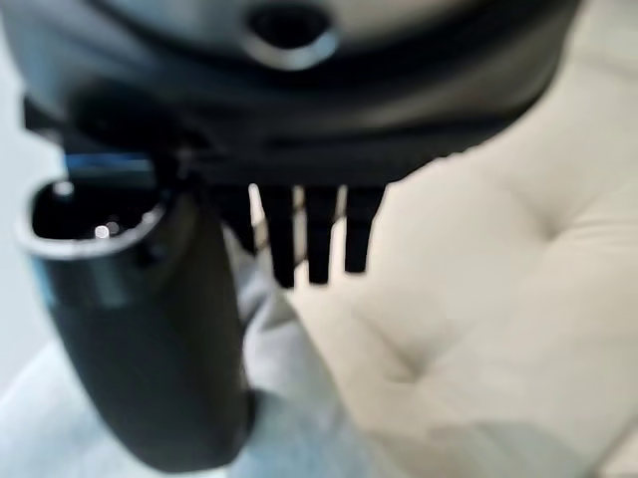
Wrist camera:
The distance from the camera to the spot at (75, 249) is 1.9 in.
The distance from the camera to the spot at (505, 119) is 2.2 in.
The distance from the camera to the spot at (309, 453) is 3.8 in.
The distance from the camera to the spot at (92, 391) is 2.6 in.
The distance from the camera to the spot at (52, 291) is 2.1 in.
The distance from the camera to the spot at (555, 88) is 12.0 in.
